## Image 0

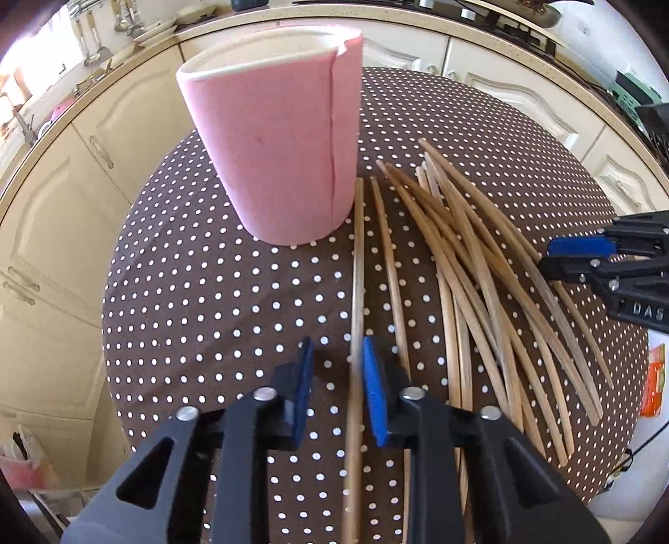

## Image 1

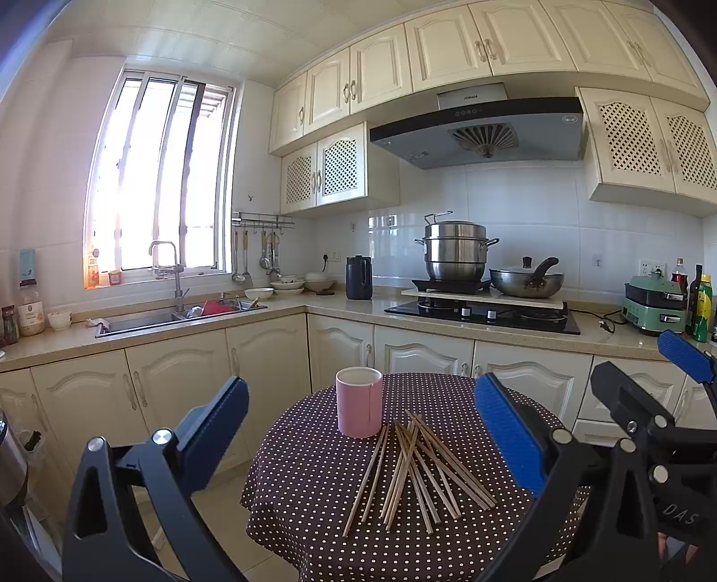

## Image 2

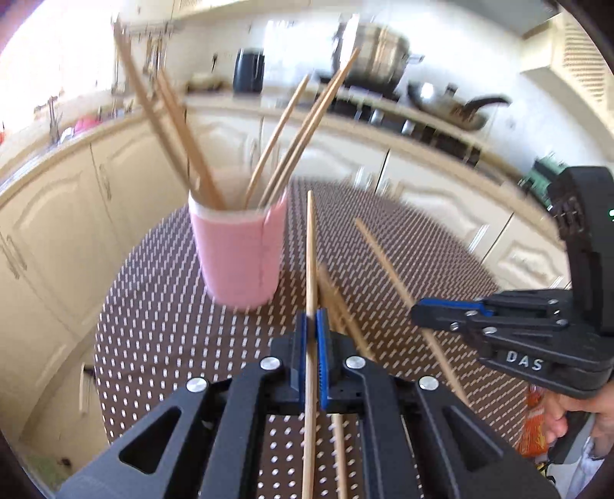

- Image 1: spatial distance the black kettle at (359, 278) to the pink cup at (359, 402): 102.4 centimetres
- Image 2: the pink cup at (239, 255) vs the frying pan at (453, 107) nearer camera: The pink cup
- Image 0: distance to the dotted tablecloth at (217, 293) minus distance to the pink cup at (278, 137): 6.0 centimetres
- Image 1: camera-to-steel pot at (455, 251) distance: 103.0 centimetres
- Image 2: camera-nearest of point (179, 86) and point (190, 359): Point (190, 359)
